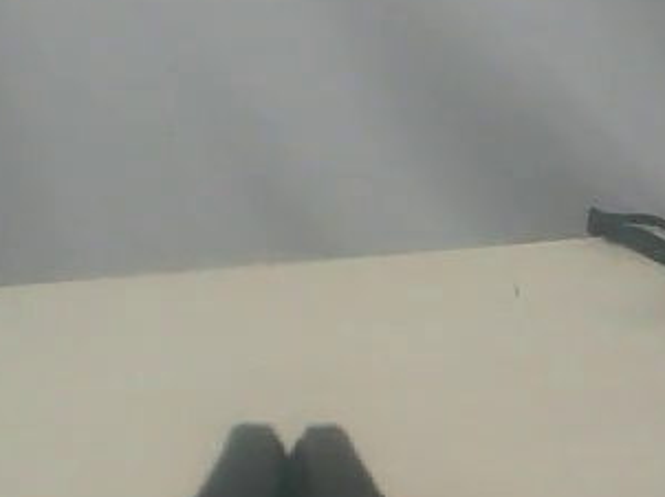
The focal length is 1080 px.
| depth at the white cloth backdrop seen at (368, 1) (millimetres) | 871 |
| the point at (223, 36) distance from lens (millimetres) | 865 |
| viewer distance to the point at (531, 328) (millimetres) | 624 |
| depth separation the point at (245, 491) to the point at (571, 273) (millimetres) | 597 |
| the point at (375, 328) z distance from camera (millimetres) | 628 |
